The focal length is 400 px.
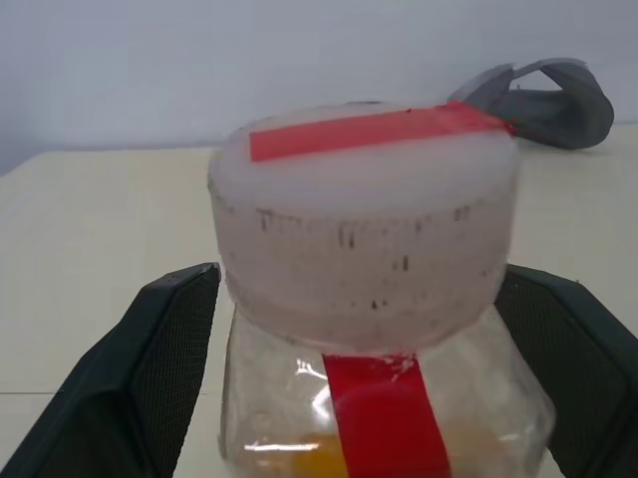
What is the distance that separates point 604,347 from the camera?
2.42 inches

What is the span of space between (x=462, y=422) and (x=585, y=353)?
0.094 ft

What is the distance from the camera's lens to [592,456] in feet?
0.20

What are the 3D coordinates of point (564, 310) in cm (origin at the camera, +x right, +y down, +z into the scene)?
(4.3, 1.2, 6.9)

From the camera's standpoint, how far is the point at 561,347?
0.07 meters

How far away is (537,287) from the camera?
0.248 ft

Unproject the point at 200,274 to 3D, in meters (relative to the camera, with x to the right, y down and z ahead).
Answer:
(-0.026, 0.007, 0.088)

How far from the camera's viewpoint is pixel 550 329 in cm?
7.2

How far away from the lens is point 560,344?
0.07m

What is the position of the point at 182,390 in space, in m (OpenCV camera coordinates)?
(-0.025, 0.028, 0.073)

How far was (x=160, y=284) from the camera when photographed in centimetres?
7.9

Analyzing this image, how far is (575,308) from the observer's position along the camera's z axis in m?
0.07

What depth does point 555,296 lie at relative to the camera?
7.1cm
